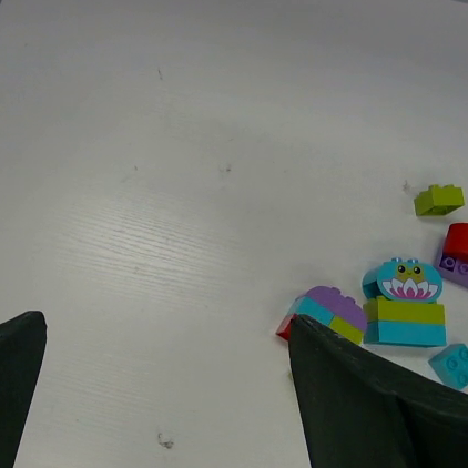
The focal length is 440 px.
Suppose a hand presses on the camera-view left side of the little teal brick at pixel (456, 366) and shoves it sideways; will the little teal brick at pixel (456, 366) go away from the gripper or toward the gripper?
away from the gripper

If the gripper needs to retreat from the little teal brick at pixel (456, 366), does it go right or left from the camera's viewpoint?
left

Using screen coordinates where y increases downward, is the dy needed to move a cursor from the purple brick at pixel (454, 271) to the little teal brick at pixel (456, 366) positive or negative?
positive

